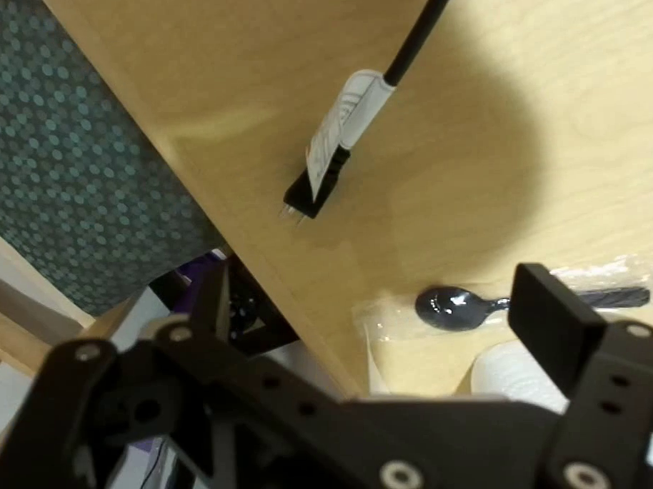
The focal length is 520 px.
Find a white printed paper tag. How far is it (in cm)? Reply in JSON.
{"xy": [323, 145], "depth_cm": 31.0}
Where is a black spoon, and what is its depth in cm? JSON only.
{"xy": [451, 308], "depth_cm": 34.2}
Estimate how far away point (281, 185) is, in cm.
33.1
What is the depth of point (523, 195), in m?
0.31
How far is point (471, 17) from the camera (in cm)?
26.4
